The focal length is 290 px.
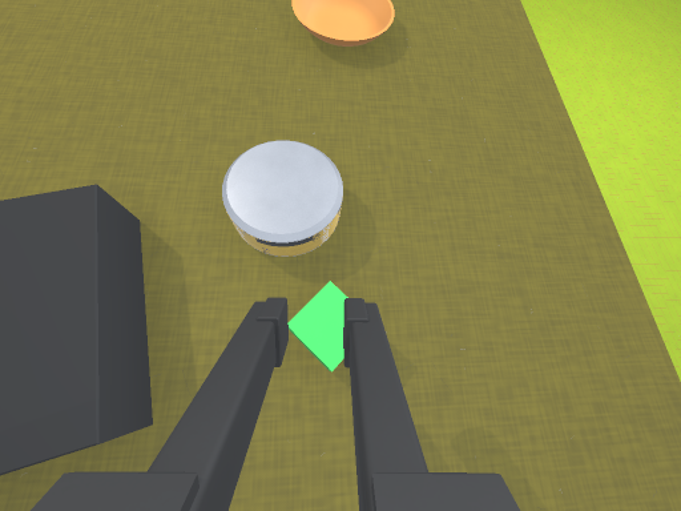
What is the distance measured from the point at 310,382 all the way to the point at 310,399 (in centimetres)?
1.0

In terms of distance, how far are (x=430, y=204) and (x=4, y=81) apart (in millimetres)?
390

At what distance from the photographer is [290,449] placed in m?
0.175

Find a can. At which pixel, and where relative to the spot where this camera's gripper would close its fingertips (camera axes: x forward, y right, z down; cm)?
(283, 197), offset (7.1, -2.8, -6.8)

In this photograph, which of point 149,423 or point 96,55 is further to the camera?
point 96,55

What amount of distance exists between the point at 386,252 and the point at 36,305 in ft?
0.689

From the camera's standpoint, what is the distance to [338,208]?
0.202 m

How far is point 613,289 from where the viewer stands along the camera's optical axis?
0.234 meters

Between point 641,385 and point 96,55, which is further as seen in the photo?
point 96,55

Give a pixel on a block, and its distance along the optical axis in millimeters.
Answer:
[322,326], 167 millimeters

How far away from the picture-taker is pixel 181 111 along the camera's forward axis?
0.261 m

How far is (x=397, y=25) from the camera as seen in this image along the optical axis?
0.332 metres

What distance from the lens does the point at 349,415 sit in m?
0.185

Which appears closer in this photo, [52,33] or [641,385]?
[641,385]

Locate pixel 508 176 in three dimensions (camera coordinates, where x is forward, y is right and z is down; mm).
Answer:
(267, 156, -73)

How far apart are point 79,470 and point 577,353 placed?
330mm

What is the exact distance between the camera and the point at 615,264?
24.3 centimetres

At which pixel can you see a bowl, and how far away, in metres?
(345, 19), 0.322 metres

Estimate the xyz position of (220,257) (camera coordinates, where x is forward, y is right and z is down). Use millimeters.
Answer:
(215, -90, 1)

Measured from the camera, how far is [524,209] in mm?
255
